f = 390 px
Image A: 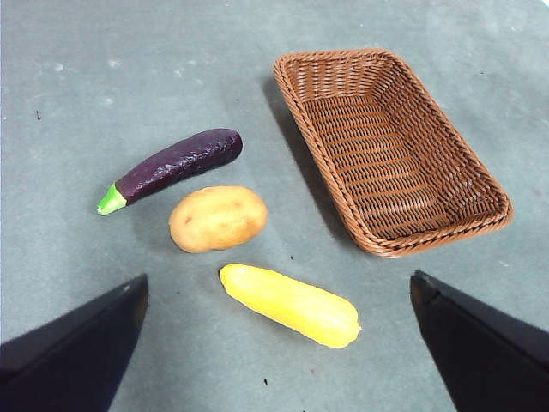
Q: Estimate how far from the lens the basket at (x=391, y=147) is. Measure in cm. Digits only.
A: 52.5
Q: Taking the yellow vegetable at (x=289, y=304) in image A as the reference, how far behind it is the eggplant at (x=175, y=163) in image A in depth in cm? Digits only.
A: 7.0
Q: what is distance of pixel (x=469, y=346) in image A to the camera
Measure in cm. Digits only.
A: 9.9
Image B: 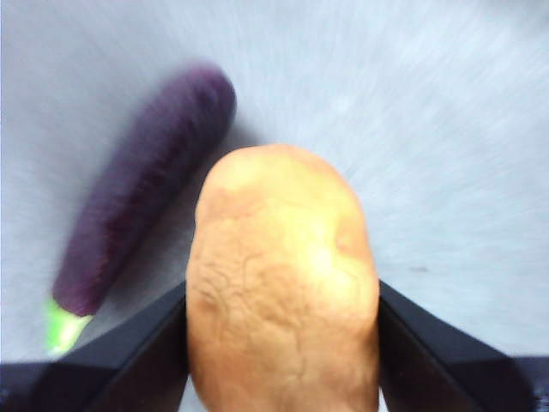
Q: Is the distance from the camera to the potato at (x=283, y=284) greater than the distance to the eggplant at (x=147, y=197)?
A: no
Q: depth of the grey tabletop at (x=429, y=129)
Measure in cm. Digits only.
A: 23.0
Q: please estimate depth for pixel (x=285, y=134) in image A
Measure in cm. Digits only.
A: 51.5
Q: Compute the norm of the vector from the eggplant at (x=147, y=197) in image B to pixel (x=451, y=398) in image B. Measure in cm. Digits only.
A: 16.6
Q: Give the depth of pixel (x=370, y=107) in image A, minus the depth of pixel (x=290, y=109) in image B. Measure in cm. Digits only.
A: 32.6
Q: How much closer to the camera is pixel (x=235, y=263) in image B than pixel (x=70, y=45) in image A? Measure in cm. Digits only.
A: 43.9
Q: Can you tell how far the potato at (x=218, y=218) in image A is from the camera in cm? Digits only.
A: 35.9
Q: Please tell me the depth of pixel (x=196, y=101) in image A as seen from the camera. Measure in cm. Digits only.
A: 51.5
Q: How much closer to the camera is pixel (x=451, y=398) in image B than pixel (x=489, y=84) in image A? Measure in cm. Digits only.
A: 59.8
